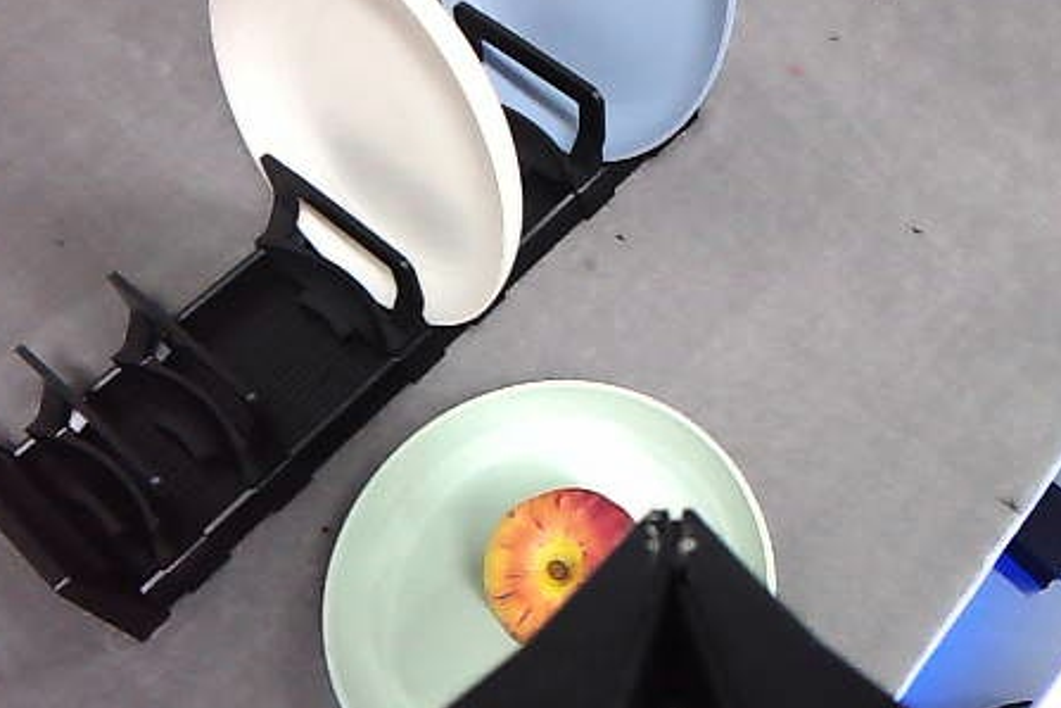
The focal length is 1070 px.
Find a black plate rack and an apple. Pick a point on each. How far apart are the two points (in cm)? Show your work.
Black plate rack: at (148, 469), depth ≈ 45.0 cm
Apple: at (554, 535), depth ≈ 43.8 cm
Difference across the image ≈ 17.1 cm
Depth difference = 45.0 - 43.8 = 1.2 cm
Distance = sqrt(difference across the image^2 + depth difference^2) = sqrt(17.1^2 + 1.2^2) = 17.1 cm
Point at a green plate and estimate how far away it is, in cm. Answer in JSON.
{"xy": [411, 630], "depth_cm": 49.2}
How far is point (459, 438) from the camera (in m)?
0.517
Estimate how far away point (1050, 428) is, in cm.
53.8
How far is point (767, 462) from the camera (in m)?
0.531
